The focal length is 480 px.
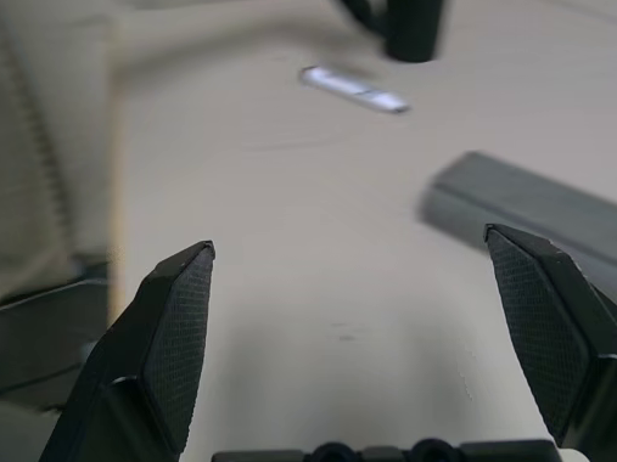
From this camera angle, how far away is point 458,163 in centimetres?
26.8

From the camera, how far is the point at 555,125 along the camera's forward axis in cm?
36.0

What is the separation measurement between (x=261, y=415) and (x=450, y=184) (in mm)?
150

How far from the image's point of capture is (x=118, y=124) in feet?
1.209

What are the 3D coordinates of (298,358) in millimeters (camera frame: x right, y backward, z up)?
(-4, -209, -55)

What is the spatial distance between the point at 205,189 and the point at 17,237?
0.905 metres

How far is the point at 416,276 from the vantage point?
244 mm

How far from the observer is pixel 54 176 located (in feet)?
3.312

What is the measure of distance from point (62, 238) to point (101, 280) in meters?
0.147

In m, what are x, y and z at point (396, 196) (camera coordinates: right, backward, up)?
(0.053, -0.294, 0.021)

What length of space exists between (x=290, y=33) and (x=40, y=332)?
88.1 cm

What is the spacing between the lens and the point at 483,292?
23.7cm

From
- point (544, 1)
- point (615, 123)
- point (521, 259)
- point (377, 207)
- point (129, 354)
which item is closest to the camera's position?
point (129, 354)

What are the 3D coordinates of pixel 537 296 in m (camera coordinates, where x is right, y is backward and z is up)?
(0.047, -0.099, -0.013)

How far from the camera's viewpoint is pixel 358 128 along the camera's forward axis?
358mm

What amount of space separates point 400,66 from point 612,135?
0.188m

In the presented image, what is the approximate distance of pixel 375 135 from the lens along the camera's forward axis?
35.0 cm

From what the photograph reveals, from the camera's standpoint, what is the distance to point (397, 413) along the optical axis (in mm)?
189

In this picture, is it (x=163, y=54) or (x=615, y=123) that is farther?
(x=163, y=54)

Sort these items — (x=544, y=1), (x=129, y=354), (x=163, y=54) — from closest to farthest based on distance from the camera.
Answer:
(x=129, y=354), (x=163, y=54), (x=544, y=1)

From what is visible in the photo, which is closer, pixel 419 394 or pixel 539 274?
pixel 539 274

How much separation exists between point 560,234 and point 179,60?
1.253 ft
